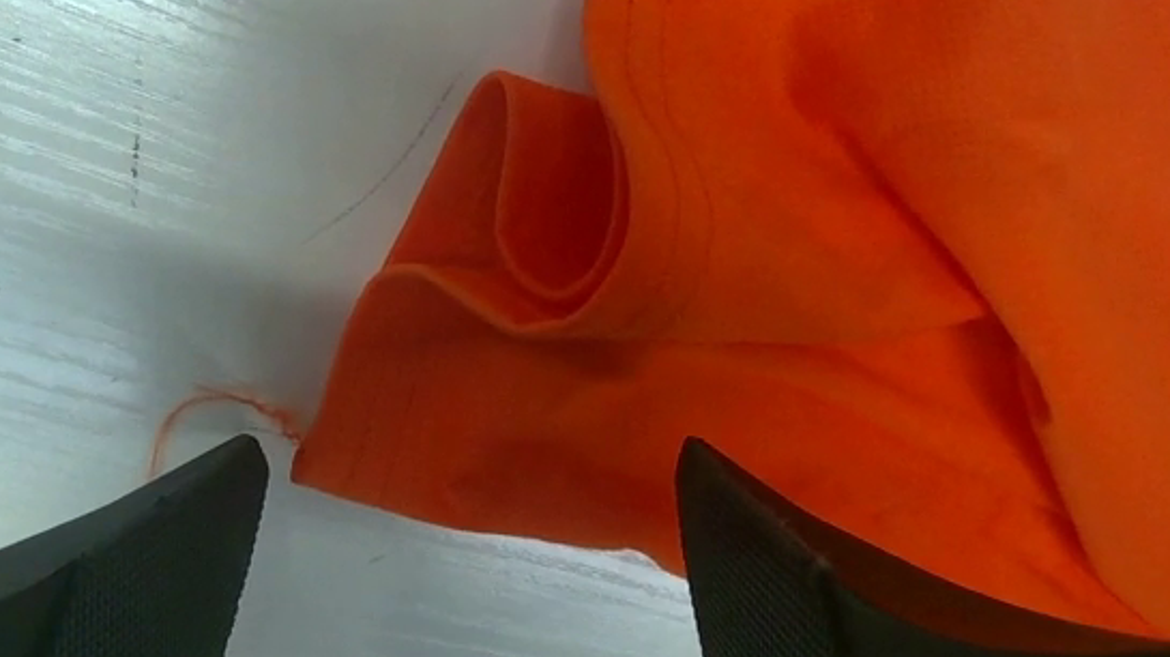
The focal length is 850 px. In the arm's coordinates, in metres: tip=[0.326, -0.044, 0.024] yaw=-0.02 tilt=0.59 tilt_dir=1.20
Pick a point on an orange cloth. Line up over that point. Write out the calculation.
Orange cloth: at (853, 232)
Going straight down, the gripper lands at: (454, 431)
Error right in the image ≈ 0.063 m
Error up in the image ≈ 0.039 m
Image right, in the arm's axes = (cos(yaw), sin(yaw)) = (cos(-0.02), sin(-0.02)) = (1.000, -0.020)
Image up, in the arm's axes = (-sin(yaw), cos(yaw)) = (0.020, 1.000)
Move = error right × image right + error up × image up = 0.063 × (1.000, -0.020) + 0.039 × (0.020, 1.000) = (0.064, 0.038) m
Goal = tip + move = (0.326, -0.044) + (0.064, 0.038) = (0.390, -0.006) m
Length of the move = √(0.064² + 0.038²) = 0.074 m
Lined up before moving (within 0.02 m)? 0.074 ≥ 0.02, so no
